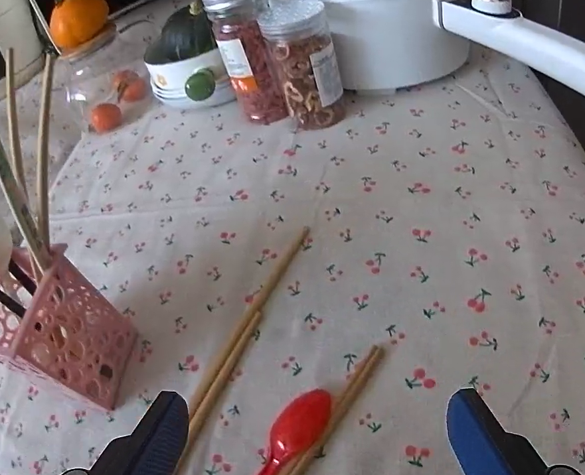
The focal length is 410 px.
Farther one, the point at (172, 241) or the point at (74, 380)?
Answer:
The point at (172, 241)
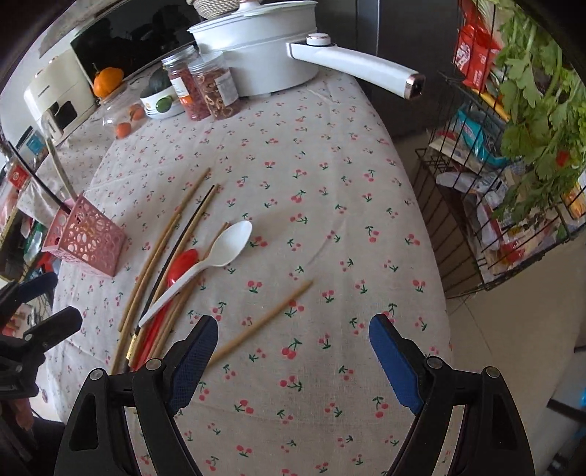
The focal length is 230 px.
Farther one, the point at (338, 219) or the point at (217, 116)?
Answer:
The point at (217, 116)
